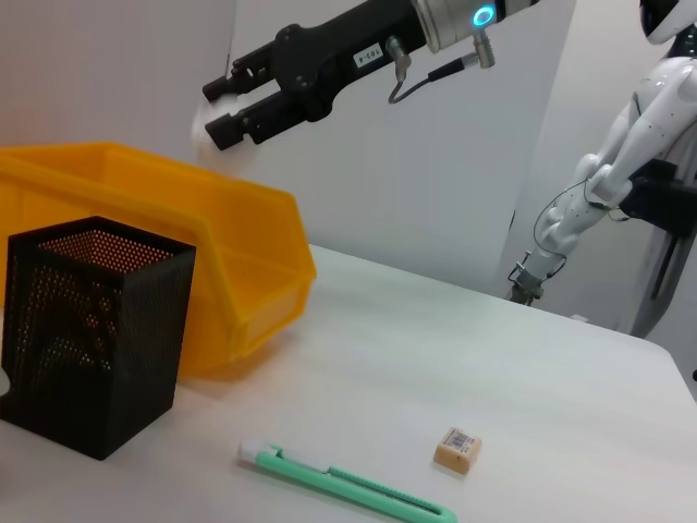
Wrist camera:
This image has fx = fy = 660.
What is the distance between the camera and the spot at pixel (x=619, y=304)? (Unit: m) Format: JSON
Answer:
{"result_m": 2.57}
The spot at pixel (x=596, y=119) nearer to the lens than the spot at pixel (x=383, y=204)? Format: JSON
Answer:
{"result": false}
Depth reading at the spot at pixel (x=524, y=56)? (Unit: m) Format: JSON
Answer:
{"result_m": 0.80}
